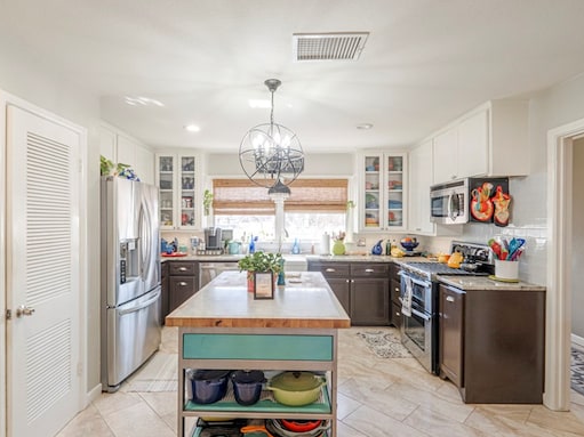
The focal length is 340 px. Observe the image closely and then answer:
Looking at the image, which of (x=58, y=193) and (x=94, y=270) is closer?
(x=58, y=193)

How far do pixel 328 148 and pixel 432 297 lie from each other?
271 centimetres

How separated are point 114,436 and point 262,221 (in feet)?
11.7

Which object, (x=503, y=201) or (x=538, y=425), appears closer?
(x=538, y=425)

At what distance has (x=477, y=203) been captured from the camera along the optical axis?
3.29m

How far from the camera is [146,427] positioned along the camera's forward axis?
92.5 inches

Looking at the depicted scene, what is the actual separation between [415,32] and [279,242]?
3843mm

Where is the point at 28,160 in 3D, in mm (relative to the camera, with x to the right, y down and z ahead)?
(-1576, -346, 2020)

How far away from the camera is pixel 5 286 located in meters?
1.85

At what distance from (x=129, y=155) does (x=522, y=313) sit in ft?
14.4

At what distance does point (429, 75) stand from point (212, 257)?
11.3 ft

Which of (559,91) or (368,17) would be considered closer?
(368,17)

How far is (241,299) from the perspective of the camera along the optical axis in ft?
7.28

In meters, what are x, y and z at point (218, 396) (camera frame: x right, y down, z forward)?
(-0.42, 1.01, 1.92)

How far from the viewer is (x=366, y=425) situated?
2.43 m

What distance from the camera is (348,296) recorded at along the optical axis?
4.59m

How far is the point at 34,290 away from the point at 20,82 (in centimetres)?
124

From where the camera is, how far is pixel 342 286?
15.1 ft

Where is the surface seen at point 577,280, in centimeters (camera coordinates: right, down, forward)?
(326, 71, 401)

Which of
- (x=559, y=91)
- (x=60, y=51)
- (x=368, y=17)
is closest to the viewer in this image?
(x=368, y=17)

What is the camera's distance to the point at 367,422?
8.06 ft

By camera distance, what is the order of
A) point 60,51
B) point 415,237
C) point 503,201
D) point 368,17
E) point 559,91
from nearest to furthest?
point 368,17
point 60,51
point 559,91
point 503,201
point 415,237

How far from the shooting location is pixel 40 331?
2102mm
